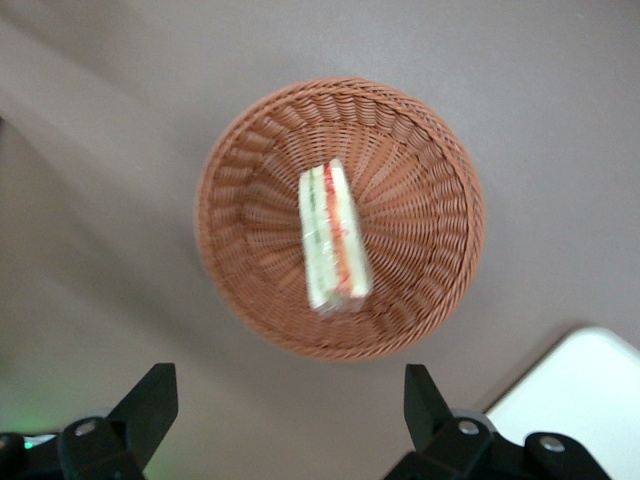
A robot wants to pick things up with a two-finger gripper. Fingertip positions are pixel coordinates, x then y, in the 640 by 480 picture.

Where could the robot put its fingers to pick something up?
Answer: [[293, 259], [379, 254]]

